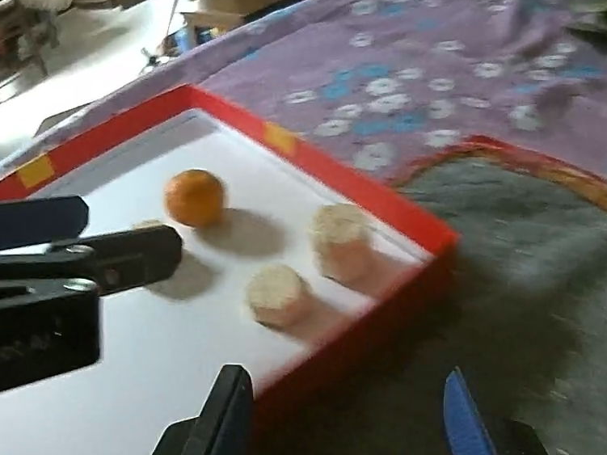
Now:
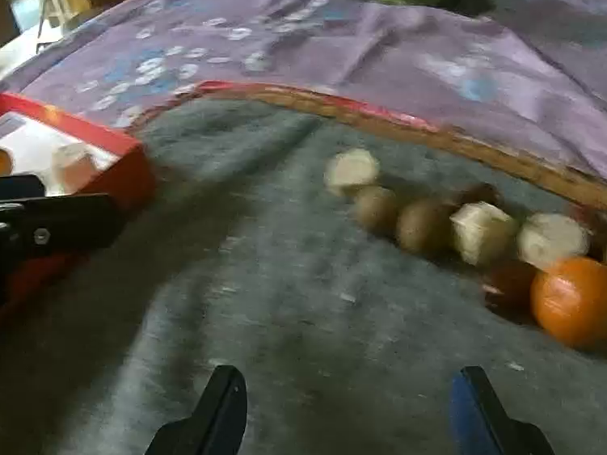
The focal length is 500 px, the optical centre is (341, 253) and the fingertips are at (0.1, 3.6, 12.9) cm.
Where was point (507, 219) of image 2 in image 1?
out of view
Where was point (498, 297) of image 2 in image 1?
out of view
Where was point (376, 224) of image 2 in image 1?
out of view
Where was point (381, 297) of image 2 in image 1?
out of view
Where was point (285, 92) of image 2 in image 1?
[586, 180]
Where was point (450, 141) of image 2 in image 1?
out of view
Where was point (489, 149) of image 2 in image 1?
out of view
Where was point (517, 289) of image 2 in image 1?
out of view
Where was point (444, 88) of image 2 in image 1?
out of view
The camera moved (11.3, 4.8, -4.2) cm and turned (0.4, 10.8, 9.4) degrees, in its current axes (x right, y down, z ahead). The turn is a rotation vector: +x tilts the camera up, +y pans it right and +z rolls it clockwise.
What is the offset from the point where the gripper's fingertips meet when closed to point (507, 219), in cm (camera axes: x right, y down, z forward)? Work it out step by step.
Match in image 1: out of view, so can't triangulate
Depth ≈ 20.8 cm
Right of the camera ≈ 7.2 cm
Down from the camera ≈ -1.5 cm
From the fingertips = (right, down, depth) − fingertips = (7.2, -1.5, 20.8) − (0.1, 3.6, 12.9) = (7.1, -5.1, 7.9) cm
If I closed now, would that point be between the fingertips? no
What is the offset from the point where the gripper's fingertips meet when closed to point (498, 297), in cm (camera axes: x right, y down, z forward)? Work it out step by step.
Match in image 1: out of view, so can't triangulate
Depth ≈ 19.0 cm
Right of the camera ≈ 6.2 cm
Down from the camera ≈ 1.7 cm
From the fingertips = (right, down, depth) − fingertips = (6.2, 1.7, 19.0) − (0.1, 3.6, 12.9) = (6.1, -1.9, 6.1) cm
If I closed now, would that point be between the fingertips? no
